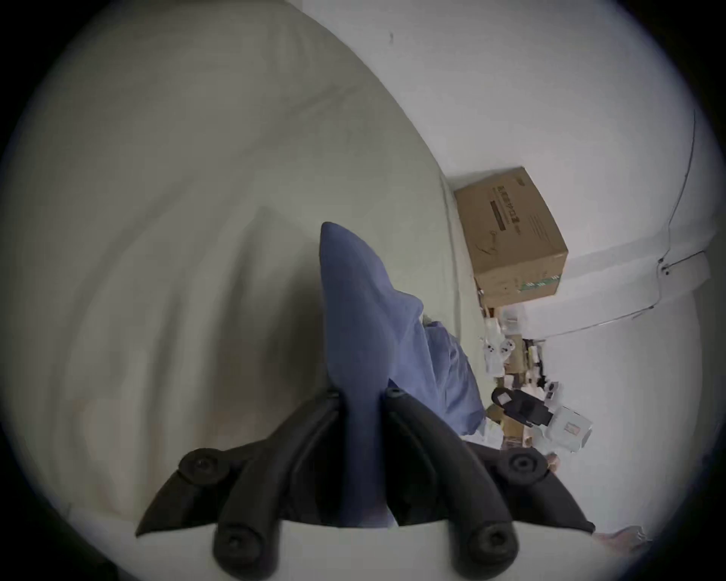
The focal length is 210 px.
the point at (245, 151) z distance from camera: 6.0 in
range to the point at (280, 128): 7.4 in
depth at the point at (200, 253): 4.5 in
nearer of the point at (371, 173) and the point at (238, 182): The point at (238, 182)
